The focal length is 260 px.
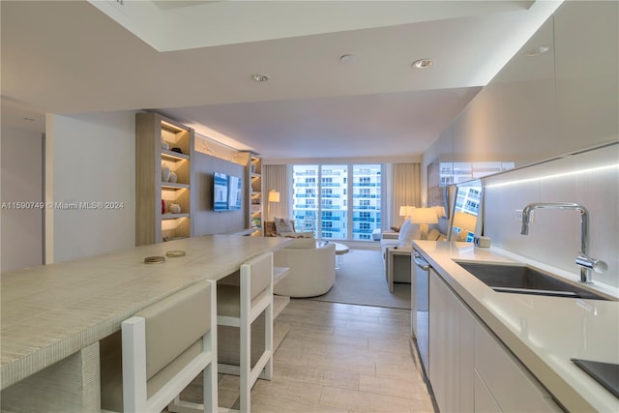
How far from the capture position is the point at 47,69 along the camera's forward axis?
1930 millimetres

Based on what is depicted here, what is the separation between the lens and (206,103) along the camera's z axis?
2650 millimetres

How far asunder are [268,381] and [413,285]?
5.01 feet

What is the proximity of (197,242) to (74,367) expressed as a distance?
4.77ft

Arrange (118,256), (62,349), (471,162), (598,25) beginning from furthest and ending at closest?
(471,162) > (118,256) > (598,25) > (62,349)

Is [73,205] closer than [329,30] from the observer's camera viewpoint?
No

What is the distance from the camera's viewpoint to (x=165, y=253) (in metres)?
1.53

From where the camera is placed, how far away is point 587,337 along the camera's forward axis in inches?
28.2

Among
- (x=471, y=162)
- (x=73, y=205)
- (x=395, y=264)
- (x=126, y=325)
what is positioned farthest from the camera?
(x=395, y=264)

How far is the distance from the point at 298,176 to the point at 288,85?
238 inches

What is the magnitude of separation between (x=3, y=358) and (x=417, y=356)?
253cm

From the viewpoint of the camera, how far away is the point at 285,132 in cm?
479

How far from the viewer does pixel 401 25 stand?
143 centimetres

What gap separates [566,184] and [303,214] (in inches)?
276

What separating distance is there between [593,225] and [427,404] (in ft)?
4.71

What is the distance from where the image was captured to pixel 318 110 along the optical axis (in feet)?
11.8

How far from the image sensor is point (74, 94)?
2359 mm

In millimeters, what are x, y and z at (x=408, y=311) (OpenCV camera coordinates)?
(1217, 1294, 3170)

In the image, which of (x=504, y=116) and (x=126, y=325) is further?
(x=504, y=116)

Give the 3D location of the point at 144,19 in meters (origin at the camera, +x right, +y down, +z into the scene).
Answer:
(-1.04, -1.18, 1.63)

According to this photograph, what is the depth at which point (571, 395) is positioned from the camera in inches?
20.4

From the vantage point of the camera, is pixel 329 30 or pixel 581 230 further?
pixel 329 30

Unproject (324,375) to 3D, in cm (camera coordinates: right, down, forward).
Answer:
(12, 131, 200)
